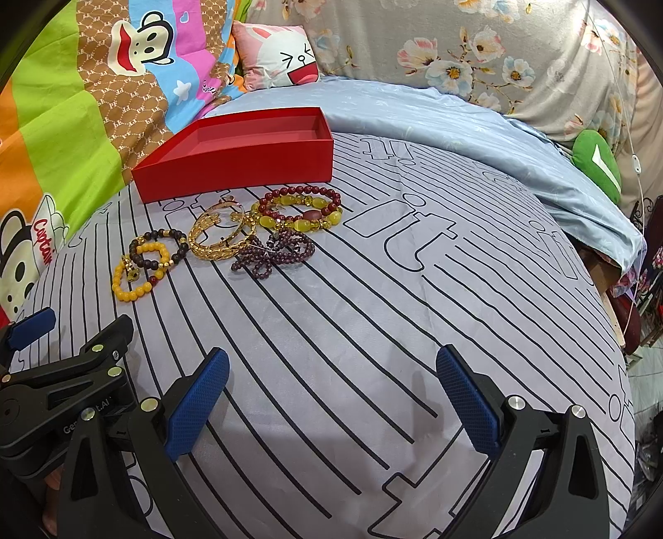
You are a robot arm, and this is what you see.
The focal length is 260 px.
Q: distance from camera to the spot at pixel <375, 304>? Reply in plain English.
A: In camera coordinates, the spot at pixel <375, 304> has a depth of 16.2 centimetres.
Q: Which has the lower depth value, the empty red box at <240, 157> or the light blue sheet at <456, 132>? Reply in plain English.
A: Looking at the empty red box at <240, 157> and the light blue sheet at <456, 132>, what sits nearer the lens is the empty red box.
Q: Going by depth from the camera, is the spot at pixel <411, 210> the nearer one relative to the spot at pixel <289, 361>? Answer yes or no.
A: No
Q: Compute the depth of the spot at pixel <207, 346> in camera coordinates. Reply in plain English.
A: From the viewpoint of this photo, the spot at pixel <207, 346> is 13.6 centimetres away.
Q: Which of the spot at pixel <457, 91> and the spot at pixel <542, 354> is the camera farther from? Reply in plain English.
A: From the camera's viewpoint, the farther of the spot at pixel <457, 91> and the spot at pixel <542, 354> is the spot at pixel <457, 91>.
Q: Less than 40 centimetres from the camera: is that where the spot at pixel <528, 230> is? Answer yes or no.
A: Yes
